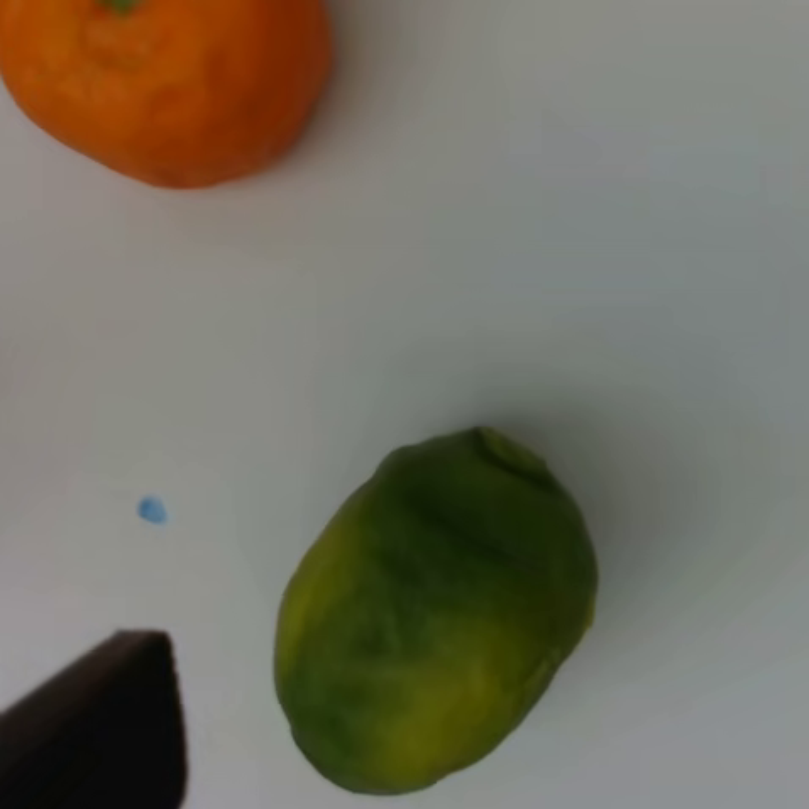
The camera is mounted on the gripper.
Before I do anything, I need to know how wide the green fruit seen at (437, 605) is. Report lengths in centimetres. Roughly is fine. 8cm
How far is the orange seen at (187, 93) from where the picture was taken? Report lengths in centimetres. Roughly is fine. 22cm
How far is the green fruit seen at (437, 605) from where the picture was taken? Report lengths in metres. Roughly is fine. 0.21m
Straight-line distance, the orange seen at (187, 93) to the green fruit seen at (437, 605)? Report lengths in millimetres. 121mm
